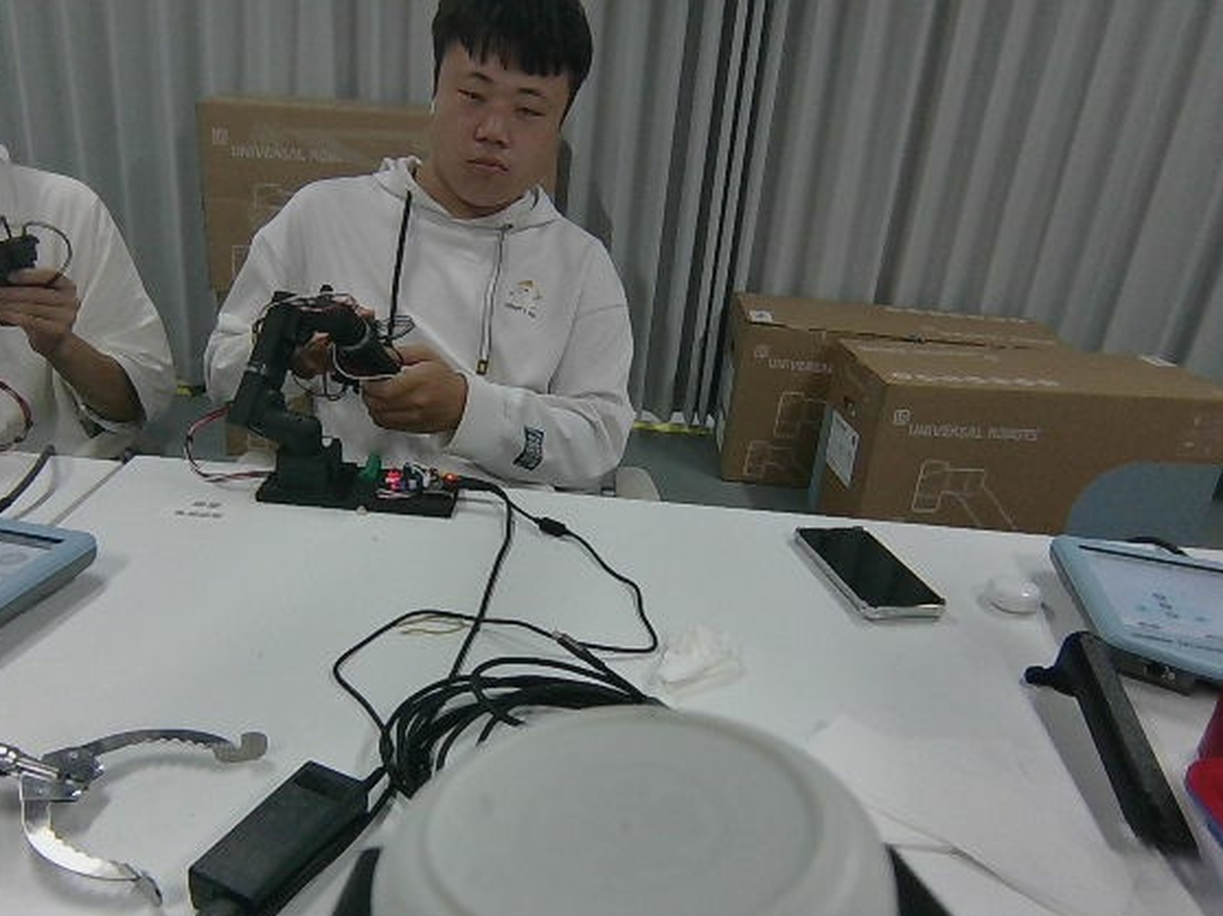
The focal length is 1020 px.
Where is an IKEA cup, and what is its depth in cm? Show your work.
Position in the image: (634, 866)
Opposite edges: (375, 878), (893, 878)
Size in pixels = 893 - 375 = 518 px
Real size ≈ 6.0 cm
Depth = focal length · real size / size in pixels = 1020 · 6.0 / 518 = 11.8 cm
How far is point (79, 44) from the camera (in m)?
2.94
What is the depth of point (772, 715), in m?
0.76
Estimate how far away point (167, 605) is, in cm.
83.4
